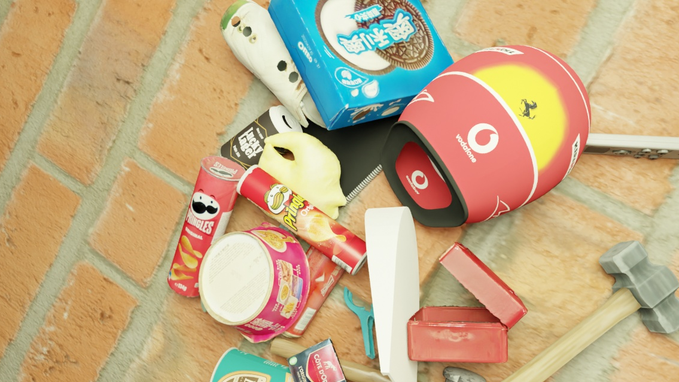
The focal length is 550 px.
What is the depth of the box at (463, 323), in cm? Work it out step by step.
Edges: (414, 313), (526, 312)
Actual span parallel to the image plane ≈ 15.0 cm
Span in pixels = √((526 − 414)² + (313 − 312)²) = 112 px
Depth = focal length × actual span / span in pixels = 550 × 15.0 / 112 = 73.7 cm
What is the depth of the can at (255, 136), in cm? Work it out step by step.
Edges: (223, 156), (288, 110)
Actual span parallel to the image plane ≈ 12.9 cm
Span in pixels = √((288 − 223)² + (156 − 110)²) = 80 px
Depth = focal length × actual span / span in pixels = 550 × 12.9 / 80 = 88.7 cm
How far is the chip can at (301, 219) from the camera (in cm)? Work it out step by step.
Edges: (241, 176), (363, 262)
Actual span parallel to the image plane ≈ 21.9 cm
Span in pixels = √((363 − 241)² + (262 − 176)²) = 149 px
Depth = focal length × actual span / span in pixels = 550 × 21.9 / 149 = 80.8 cm
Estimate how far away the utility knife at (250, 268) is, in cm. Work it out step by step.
Edges: (242, 231), (241, 321)
Actual span parallel to the image plane ≈ 14.8 cm
Span in pixels = √((242 − 241)² + (321 − 231)²) = 90 px
Depth = focal length × actual span / span in pixels = 550 × 14.8 / 90 = 90.4 cm
